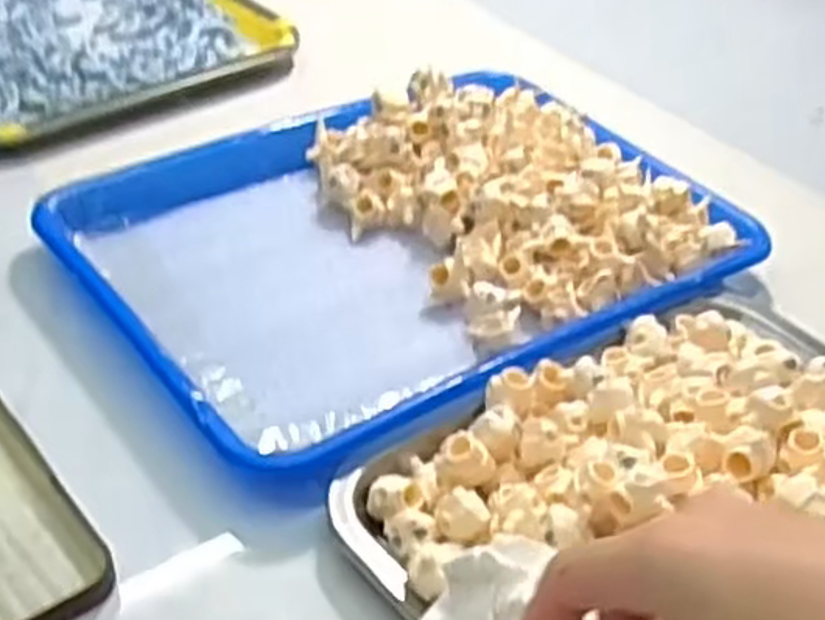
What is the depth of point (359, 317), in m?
0.533
